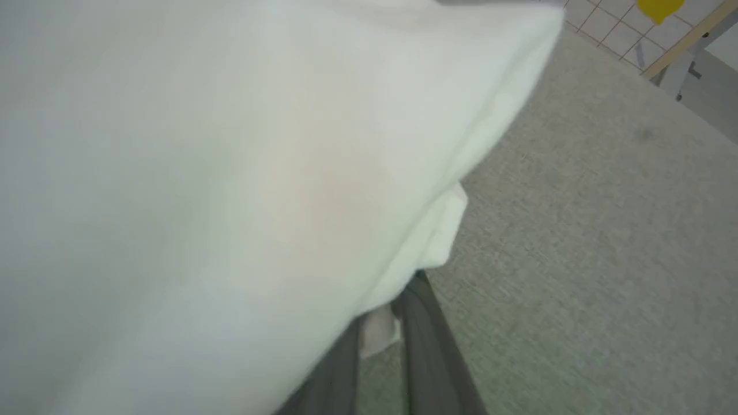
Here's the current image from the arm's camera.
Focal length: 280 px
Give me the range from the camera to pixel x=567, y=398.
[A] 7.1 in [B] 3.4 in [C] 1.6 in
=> B
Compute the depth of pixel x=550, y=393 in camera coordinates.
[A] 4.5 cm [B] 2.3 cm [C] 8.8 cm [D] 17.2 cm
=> C
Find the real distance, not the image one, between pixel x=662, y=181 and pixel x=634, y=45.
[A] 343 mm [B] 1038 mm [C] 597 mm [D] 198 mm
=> C
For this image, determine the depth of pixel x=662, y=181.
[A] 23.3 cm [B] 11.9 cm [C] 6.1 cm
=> B
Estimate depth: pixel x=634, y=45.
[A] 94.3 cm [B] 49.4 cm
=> B
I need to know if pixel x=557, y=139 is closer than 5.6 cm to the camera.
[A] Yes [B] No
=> B
